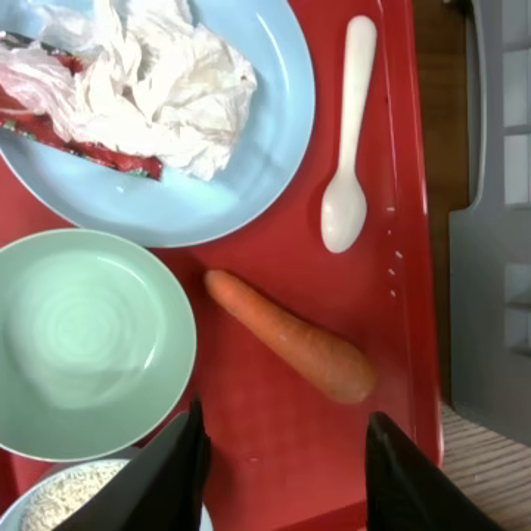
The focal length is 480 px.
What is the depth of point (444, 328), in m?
0.37
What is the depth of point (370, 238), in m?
0.34
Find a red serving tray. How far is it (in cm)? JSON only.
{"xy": [288, 472], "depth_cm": 33.4}
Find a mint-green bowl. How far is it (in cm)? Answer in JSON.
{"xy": [68, 345], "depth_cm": 27.9}
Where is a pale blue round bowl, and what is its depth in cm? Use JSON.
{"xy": [176, 213], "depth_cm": 28.9}
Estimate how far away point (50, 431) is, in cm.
25.6
